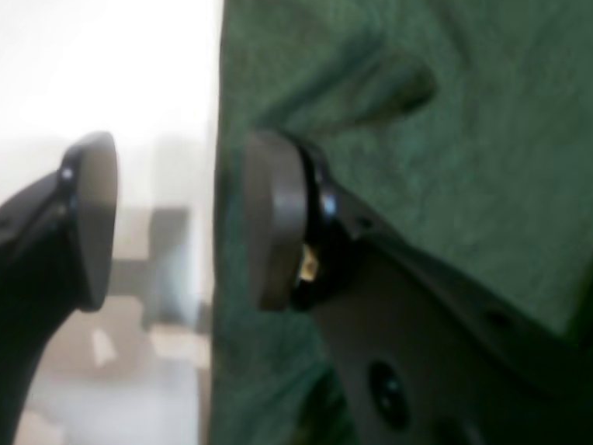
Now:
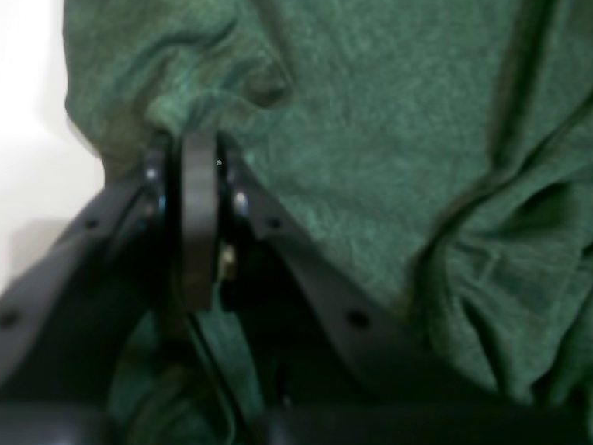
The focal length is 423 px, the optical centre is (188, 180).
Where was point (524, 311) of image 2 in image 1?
out of view
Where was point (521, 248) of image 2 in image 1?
out of view
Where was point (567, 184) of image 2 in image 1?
out of view
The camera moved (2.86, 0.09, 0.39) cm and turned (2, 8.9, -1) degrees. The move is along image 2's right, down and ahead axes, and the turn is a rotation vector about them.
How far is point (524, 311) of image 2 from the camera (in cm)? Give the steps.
Same point in image 1: out of view, so can't triangulate
Depth ≈ 13.6 cm
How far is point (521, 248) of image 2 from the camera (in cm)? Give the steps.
Same point in image 1: out of view, so can't triangulate
Depth ≈ 13.4 cm
